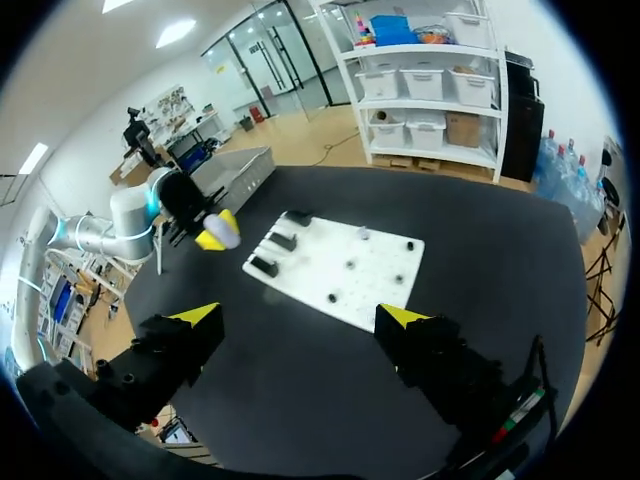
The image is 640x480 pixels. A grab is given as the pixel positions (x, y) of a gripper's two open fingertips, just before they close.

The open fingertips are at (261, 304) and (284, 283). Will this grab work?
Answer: No

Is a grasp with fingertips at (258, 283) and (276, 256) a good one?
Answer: Yes

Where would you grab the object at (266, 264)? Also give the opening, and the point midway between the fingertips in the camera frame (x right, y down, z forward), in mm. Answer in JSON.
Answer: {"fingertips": [[260, 281], [274, 258]], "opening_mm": 50, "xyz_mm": [-71, 65, 370]}

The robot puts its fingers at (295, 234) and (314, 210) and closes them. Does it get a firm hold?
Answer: Yes

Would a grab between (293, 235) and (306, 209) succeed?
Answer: Yes

